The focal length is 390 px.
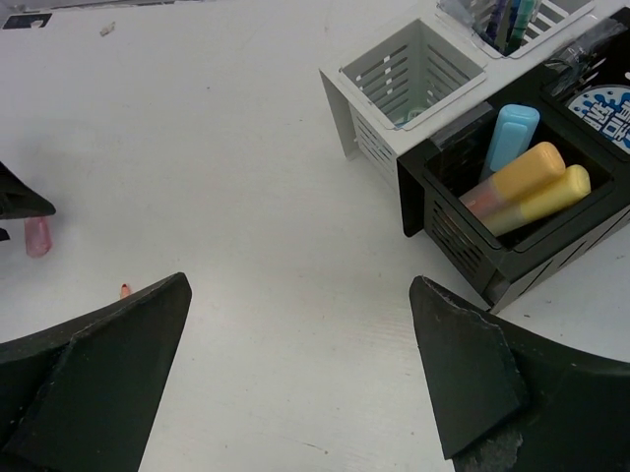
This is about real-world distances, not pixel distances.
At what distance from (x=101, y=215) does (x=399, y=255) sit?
365 mm

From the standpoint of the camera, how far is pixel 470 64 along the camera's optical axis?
0.274 m

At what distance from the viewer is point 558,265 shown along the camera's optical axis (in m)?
0.279

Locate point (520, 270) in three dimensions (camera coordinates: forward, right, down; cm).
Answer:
(21.1, 11.3, 1.6)

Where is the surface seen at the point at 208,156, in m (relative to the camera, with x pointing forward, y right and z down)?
(0.470, -0.131, -0.104)

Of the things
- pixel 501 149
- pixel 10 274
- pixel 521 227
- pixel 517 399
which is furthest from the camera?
pixel 10 274

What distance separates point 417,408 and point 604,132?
0.814 feet

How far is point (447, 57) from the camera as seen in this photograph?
29.4 cm

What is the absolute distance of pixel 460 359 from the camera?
0.102m

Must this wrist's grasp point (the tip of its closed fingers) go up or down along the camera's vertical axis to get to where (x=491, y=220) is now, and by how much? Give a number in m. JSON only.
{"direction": "up", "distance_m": 0.032}

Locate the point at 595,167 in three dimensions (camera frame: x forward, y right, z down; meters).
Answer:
(0.224, 0.165, -0.044)

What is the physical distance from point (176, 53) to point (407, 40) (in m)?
0.391

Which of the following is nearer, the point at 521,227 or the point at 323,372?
the point at 521,227

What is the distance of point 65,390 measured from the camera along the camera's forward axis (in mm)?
76

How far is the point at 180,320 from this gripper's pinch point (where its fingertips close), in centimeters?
4.6

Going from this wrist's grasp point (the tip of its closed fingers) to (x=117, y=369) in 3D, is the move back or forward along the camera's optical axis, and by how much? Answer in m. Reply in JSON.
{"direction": "back", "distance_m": 0.053}

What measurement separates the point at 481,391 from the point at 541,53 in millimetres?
264

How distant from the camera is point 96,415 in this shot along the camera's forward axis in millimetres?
88

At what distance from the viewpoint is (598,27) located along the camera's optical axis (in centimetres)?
25.6

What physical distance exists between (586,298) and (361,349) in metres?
0.190

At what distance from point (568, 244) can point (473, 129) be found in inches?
3.61

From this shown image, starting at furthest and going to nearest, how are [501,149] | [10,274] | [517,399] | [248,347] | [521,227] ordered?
[10,274] > [248,347] > [521,227] > [501,149] > [517,399]

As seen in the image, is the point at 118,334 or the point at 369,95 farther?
the point at 369,95

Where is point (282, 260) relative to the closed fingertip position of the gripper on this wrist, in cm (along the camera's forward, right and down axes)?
(24.5, -2.8, 0.2)

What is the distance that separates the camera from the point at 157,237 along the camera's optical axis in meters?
0.443

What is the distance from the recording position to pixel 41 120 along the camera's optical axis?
579mm

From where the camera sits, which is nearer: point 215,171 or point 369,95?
point 369,95
